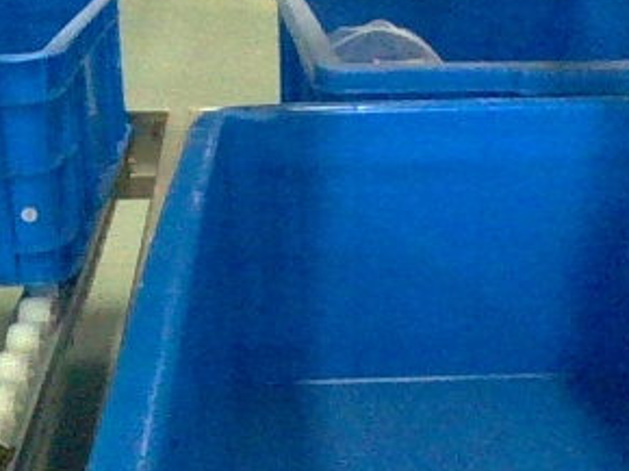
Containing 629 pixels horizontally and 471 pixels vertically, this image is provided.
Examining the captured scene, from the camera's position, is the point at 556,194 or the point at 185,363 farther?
the point at 556,194

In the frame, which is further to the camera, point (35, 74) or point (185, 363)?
point (35, 74)

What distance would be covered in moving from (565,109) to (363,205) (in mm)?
108

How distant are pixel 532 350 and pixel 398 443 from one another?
98mm

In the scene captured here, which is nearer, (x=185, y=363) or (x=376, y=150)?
(x=185, y=363)

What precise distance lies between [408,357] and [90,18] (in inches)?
15.42

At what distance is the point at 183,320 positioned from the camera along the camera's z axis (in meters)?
0.241

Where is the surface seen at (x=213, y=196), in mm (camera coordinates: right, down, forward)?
(-41, -16, 356)

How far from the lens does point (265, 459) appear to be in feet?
1.418

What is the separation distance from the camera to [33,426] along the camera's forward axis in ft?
1.618

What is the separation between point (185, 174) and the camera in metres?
0.346

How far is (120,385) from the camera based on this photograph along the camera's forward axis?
20.7cm

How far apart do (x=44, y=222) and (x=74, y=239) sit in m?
0.045

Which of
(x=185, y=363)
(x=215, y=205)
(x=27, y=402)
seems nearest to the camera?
(x=185, y=363)

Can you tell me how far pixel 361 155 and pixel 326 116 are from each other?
0.027 m

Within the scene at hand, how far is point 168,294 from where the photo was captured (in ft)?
0.819

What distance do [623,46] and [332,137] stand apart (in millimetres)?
536

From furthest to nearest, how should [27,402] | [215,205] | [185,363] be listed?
[27,402], [215,205], [185,363]

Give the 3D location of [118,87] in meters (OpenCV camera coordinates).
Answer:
(-0.205, -0.154, 0.900)

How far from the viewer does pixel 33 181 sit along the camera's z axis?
22.51 inches

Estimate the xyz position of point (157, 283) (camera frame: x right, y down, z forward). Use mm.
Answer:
(-47, 14, 258)

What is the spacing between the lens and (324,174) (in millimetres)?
438

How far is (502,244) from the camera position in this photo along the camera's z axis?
46.1cm
